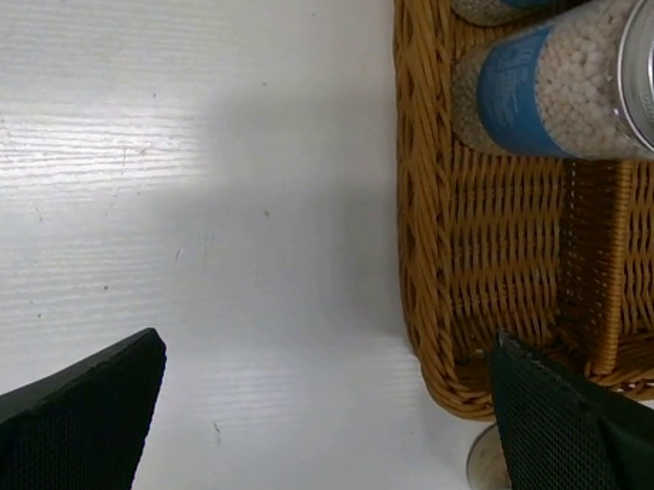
Which side of the fingers is the tray near [650, 272] on, and how far over? (Unit: cm) No need to be exact.
Answer: 20 cm to the right.
What forward advance puts the fingertips level with the tray near [650, 272]? (Unit: cm) No need to be exact.
Answer: ~14 cm.
